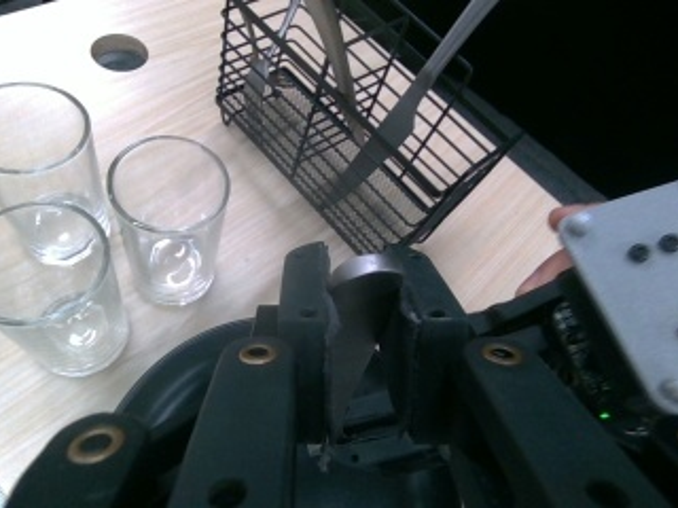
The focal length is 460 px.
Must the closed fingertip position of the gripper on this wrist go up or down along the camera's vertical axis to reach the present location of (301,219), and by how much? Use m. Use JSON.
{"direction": "up", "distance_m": 0.037}

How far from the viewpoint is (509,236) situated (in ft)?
1.458

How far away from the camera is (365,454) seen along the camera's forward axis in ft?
0.574

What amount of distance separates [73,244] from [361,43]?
0.399m

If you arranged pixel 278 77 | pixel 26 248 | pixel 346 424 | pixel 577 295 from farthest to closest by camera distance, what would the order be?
pixel 278 77 → pixel 26 248 → pixel 346 424 → pixel 577 295

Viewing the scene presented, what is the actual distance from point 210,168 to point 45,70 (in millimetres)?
238

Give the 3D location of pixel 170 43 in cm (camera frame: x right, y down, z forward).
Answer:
(-16.3, -20.4, 43.4)

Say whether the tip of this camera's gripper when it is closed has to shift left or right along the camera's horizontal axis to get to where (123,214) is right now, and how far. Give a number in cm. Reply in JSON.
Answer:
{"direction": "left", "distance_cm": 10.9}

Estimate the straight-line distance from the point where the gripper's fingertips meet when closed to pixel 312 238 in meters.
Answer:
0.265

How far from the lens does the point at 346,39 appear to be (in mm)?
517

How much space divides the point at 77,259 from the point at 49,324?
8.2 centimetres

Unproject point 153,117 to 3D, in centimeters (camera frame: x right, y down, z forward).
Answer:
(-16.1, -11.8, 38.7)

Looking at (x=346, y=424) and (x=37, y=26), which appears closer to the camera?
(x=346, y=424)

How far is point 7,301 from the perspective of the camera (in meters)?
0.226

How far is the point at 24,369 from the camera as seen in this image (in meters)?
0.270

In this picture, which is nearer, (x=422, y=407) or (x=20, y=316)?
(x=422, y=407)

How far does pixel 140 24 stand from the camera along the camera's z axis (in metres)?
0.434

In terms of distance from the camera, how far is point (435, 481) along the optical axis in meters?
0.285

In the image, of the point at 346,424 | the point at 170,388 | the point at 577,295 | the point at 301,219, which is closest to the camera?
the point at 577,295

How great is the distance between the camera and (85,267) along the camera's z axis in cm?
27.5

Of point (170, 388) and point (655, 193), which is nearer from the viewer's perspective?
point (655, 193)

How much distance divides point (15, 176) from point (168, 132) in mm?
182

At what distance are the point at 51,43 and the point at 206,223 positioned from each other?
0.302 meters

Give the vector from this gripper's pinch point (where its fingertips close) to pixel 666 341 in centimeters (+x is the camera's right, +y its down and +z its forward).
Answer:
(7.6, 1.4, 0.1)

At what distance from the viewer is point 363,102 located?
46.8cm

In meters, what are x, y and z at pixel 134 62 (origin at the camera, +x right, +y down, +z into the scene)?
(-0.190, -0.178, 0.414)

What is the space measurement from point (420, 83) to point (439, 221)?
4.16 inches
